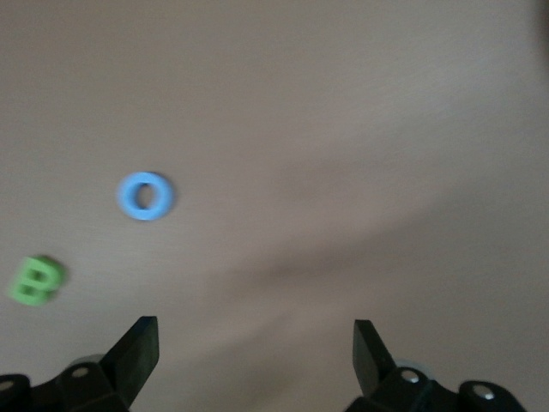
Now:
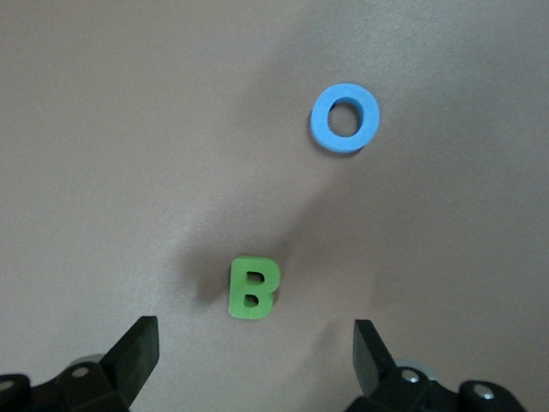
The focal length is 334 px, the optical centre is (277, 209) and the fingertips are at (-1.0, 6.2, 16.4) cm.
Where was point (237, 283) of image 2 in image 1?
[21, 274]
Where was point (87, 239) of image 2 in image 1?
out of view
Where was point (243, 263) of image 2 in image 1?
[30, 262]
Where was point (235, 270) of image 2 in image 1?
[23, 265]
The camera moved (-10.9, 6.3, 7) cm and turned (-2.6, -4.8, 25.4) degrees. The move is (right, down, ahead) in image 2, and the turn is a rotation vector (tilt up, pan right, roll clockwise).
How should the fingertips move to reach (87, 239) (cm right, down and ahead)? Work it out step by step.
Same point in image 1: out of view, so can't triangulate
Estimated depth ≈ 18.0 cm
Right of the camera = (x - centre x) * depth / focal length = (87 - 277) * 18.0 / 334 = -10.2 cm
Down from the camera = (y - centre y) * depth / focal length = (239 - 209) * 18.0 / 334 = 1.6 cm
From the fingertips = (right, down, depth) - fingertips = (-10.2, 1.6, 18.0) - (-1.0, 6.2, 16.4) = (-9.2, -4.6, 1.6) cm
Would the fingertips close on that exact spot? no
